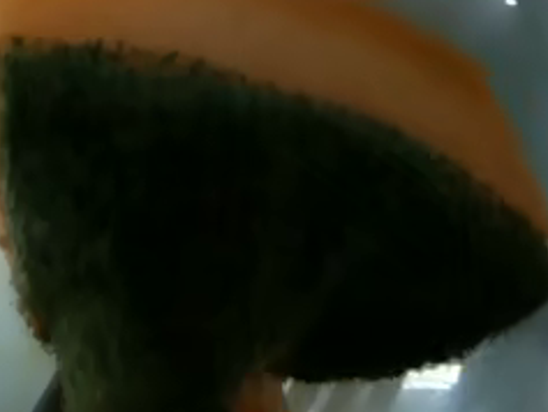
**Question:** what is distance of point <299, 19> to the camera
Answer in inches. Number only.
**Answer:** 3.6

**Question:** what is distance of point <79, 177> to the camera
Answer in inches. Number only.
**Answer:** 2.9

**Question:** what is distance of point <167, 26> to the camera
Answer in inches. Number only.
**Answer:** 3.2

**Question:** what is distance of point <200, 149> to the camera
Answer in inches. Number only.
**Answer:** 3.1

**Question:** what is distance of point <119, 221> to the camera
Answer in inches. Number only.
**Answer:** 2.9

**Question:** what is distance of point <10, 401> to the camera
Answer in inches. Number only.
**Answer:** 3.9

